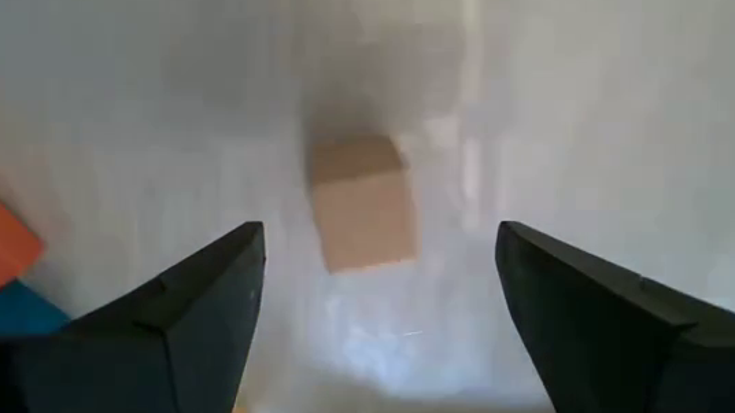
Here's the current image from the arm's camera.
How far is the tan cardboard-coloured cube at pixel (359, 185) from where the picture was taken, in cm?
12.5 centimetres
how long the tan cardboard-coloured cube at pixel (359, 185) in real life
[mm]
42 millimetres
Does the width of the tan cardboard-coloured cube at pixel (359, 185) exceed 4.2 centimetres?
nope
